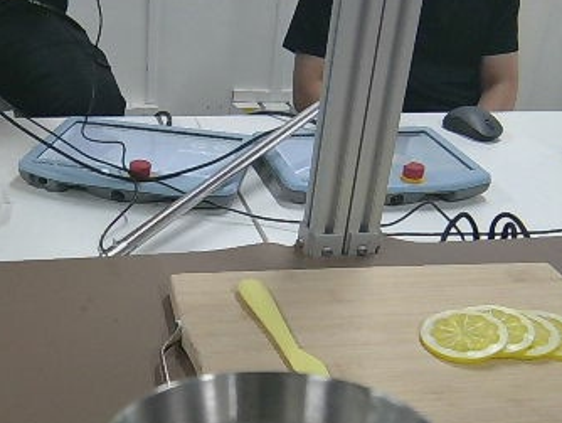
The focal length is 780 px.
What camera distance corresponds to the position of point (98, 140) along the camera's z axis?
1.106 metres

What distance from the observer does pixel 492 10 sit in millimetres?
1754

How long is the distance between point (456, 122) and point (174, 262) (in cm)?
85.4

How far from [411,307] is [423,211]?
18.90 inches

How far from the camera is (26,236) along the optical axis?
0.894 meters

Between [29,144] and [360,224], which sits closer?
[360,224]

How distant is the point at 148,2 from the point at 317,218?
1.931 m

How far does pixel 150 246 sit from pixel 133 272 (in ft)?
0.837

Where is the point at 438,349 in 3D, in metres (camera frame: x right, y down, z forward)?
(0.107, 0.095, 0.544)

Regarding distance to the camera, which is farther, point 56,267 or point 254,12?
point 254,12

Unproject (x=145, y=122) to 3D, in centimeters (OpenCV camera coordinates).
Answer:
(-20.9, -13.8, 120.7)

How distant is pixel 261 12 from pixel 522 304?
2069mm

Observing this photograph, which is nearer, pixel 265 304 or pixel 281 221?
pixel 265 304

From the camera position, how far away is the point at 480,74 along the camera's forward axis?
71.50 inches

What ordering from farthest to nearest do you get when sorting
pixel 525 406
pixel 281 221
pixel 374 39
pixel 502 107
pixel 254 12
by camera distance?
1. pixel 254 12
2. pixel 502 107
3. pixel 281 221
4. pixel 374 39
5. pixel 525 406

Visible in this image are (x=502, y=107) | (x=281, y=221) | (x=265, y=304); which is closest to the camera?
(x=265, y=304)

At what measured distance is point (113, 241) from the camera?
89.9cm

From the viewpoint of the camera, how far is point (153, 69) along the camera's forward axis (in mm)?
2525

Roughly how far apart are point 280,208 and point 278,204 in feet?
0.038

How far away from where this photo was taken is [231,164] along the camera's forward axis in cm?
101.8

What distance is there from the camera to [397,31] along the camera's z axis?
0.619 meters

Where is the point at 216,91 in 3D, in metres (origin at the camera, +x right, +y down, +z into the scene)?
(-0.216, -0.393, 2.618)

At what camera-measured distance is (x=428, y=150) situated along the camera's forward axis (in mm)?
1204
